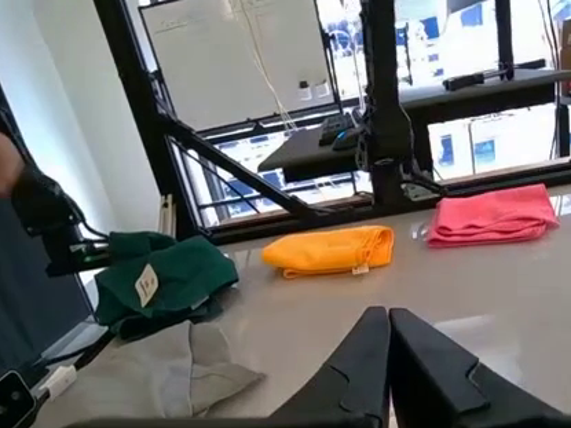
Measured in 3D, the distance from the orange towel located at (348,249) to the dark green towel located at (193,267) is 0.188 m.
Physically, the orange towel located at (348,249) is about 0.169 m in length.
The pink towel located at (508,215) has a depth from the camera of 0.620 m.
